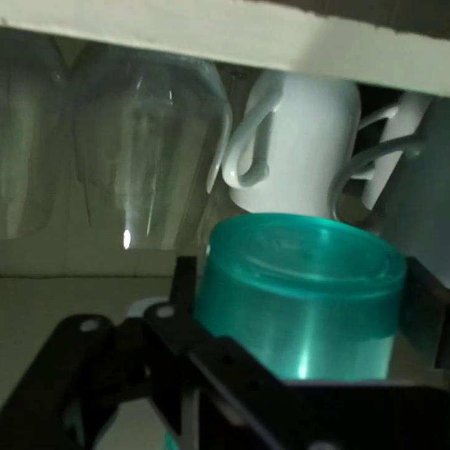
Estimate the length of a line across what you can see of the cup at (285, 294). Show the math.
Physical span ≈ 6.3 cm
Endpoints: (203, 277), (397, 319)
Span in pixels = √((397 − 203)² + (319 − 277)²) = 198 px
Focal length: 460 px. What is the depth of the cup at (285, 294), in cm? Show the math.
Distance from the camera = focal length × physical span ÷ span in pixels = 460 × 6.3 ÷ 198 = 14.6 cm
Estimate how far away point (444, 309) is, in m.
0.127
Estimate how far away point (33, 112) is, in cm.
24.6
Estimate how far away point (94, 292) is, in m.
0.500
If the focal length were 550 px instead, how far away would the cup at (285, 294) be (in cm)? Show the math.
Distance from the camera = focal length × physical span ÷ span in pixels = 550 × 6.3 ÷ 198 = 17.5 cm
